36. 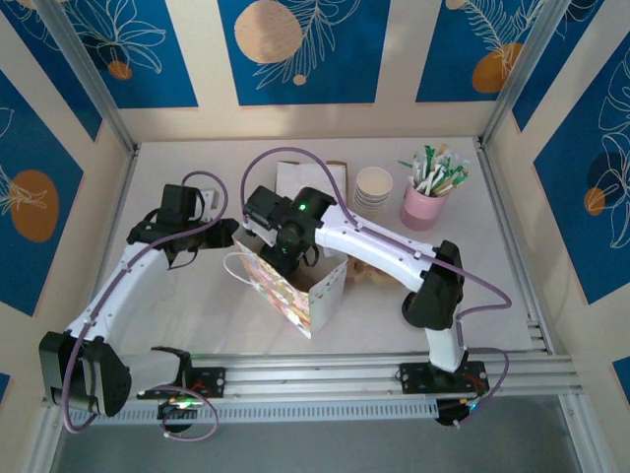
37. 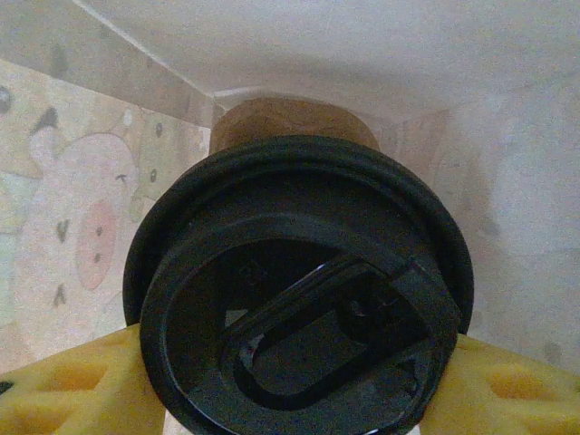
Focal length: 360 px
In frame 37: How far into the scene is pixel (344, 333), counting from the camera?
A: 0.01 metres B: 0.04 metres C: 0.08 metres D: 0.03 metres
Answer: C
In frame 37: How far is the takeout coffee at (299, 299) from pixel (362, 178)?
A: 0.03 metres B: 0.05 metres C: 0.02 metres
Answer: A
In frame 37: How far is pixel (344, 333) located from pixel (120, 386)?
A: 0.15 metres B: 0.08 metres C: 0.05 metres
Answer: C
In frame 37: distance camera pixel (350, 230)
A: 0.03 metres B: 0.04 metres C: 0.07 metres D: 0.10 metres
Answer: C
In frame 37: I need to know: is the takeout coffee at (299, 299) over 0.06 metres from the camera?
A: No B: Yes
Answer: B
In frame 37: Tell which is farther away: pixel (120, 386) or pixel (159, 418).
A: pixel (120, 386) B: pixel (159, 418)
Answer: B
